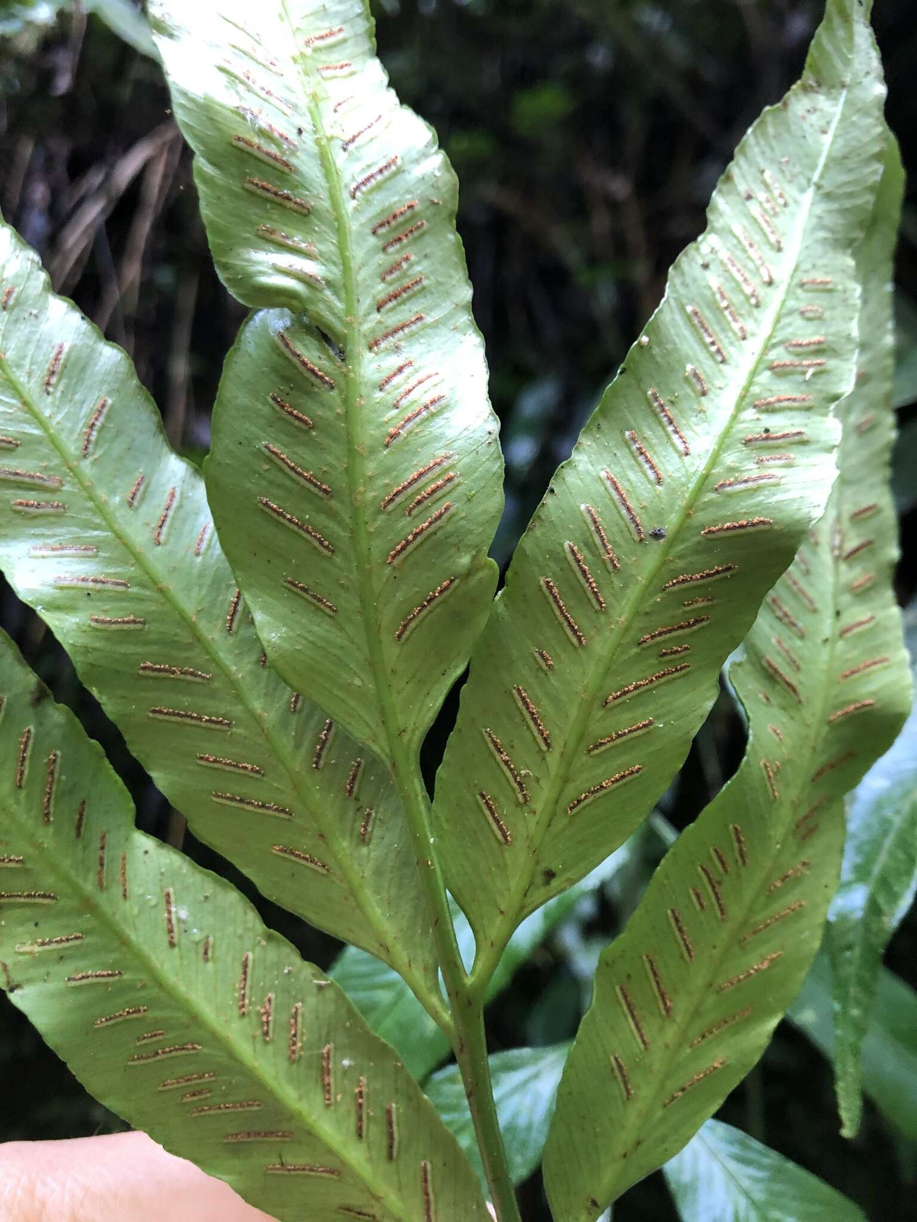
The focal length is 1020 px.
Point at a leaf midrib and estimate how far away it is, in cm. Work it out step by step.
Pixel: (659, 561)
Edge pixels: (494, 940), (843, 90)
Apparent span = sqrt((843 - 494)^2 + (940 - 90)^2) = 919 px
True span: about 12.5 cm
Distance from the camera = focal length * true span / apparent span = 1020 * 12.5 / 919 = 13.9 cm
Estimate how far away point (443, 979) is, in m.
0.147
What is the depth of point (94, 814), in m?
0.144
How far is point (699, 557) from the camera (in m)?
0.137
